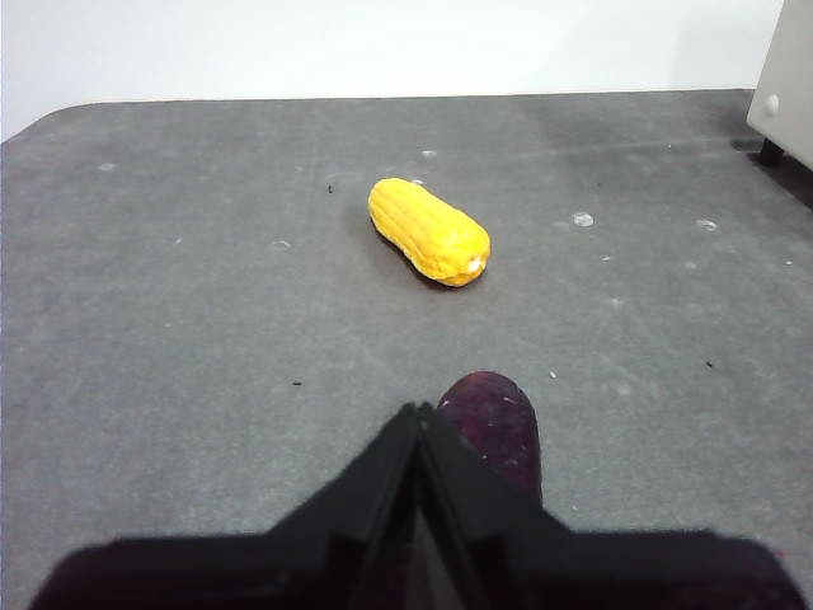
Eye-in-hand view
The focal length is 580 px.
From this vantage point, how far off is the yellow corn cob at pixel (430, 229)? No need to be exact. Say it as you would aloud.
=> thirty-six centimetres
